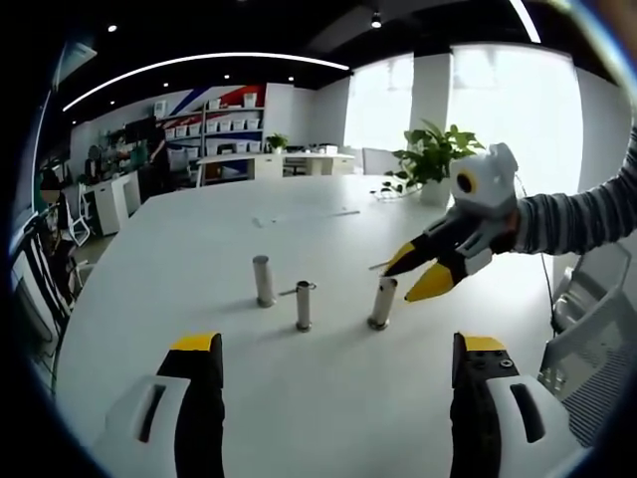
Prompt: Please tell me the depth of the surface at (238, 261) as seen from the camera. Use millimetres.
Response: 335 mm from the camera.

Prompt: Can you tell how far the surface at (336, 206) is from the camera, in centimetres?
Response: Estimated at 64.6 cm.

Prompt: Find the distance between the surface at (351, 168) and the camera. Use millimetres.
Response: About 3435 mm from the camera.

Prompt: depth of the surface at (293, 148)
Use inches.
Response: About 140.9 in from the camera.

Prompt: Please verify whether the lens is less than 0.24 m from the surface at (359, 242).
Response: No

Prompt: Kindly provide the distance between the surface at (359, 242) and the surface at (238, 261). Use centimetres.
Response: That's roughly 24.2 cm.

